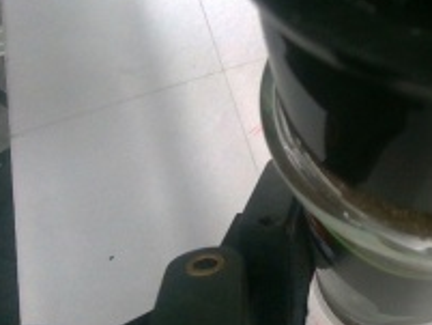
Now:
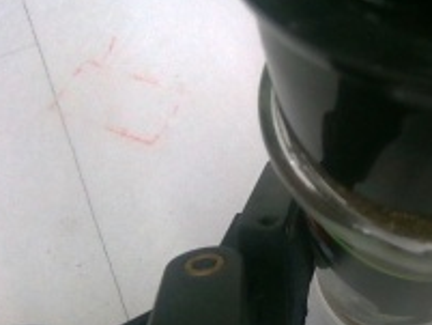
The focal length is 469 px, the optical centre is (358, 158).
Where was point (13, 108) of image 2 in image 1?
hidden
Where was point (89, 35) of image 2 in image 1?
hidden
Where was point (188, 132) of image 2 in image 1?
out of view
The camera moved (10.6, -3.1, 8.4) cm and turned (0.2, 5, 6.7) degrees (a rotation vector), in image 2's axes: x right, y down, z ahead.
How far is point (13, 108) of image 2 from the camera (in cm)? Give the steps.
In image 1: hidden, so can't triangulate
Estimated depth ≈ 16.2 cm
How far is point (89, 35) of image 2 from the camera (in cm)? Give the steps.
In image 1: hidden, so can't triangulate
Estimated depth ≈ 17.8 cm
